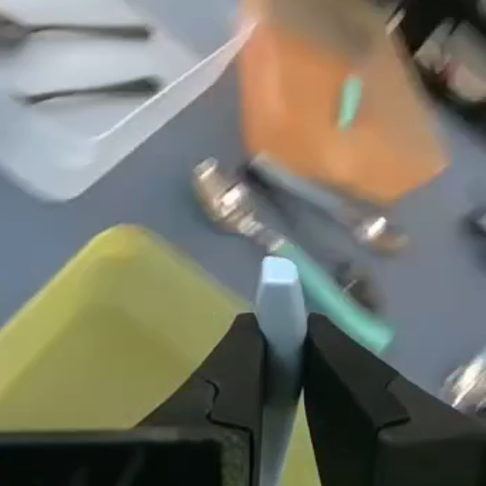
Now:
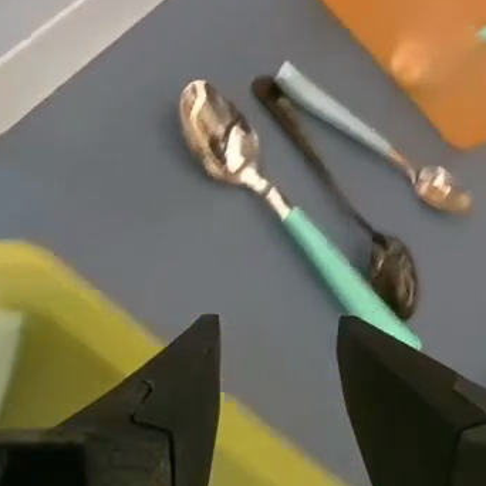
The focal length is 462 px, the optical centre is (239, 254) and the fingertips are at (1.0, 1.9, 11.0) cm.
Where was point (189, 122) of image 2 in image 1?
[201, 184]
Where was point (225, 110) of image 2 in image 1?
[229, 175]
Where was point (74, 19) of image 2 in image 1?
[143, 114]
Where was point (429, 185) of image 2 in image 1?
[372, 229]
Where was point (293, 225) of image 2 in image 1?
[282, 253]
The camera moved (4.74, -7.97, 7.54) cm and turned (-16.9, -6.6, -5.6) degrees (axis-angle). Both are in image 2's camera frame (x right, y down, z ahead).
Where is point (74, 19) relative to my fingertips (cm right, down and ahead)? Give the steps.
Same point in image 1: (143, 114)
Lens distortion: small
Corrected for the turn = (143, 114) rotated by (16.9, 6.6, 5.6) degrees = (211, -58)
Parallax in x = 211 - 74 = 137 px
Pixels from centre = 211 - 239 = -28 px
Depth = (focal length * move right - pixels from centre * move ahead) / parallax = (462 * 4.74 - (-28) * 7.54) / 137 = (2189.88 - (-211.12)) / 137 = 2401 / 137 = 17.5 cm
Right of the camera = (x - centre x) * depth / focal length = (74 - 239) * 17.5 / 462 = -6.2 cm
Down from the camera = (y - centre y) * depth / focal length = (19 - 254) * 17.5 / 462 = -8.9 cm
From the fingertips = (right, down, depth) - fingertips = (-6.2, -8.9, 17.5) - (1.0, 1.9, 11.0) = (-7.2, -10.8, 6.5) cm
Between the fingers? no
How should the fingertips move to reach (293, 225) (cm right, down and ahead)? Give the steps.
Same point in image 1: (282, 253)
Lens distortion: small
Corrected for the turn = (282, 253) rotated by (16.9, 6.6, 5.6) degrees = (347, 119)
Parallax in y = 119 - 225 = -106 px
Pixels from centre = 119 - 254 = -135 px
Depth = (focal length * move down - pixels from centre * move ahead) / parallax = (462 * (-7.97) - (-135) * 7.54) / (-106) = (-3682.14 - (-1017.9)) / (-106) = -2664.24 / (-106) = 25.1 cm
Right of the camera = (x - centre x) * depth / focal length = (293 - 239) * 25.1 / 462 = 2.9 cm
Down from the camera = (y - centre y) * depth / focal length = (225 - 254) * 25.1 / 462 = -1.6 cm
From the fingertips = (right, down, depth) - fingertips = (2.9, -1.6, 25.1) - (1.0, 1.9, 11.0) = (1.9, -3.5, 14.1) cm
Between the fingers? no
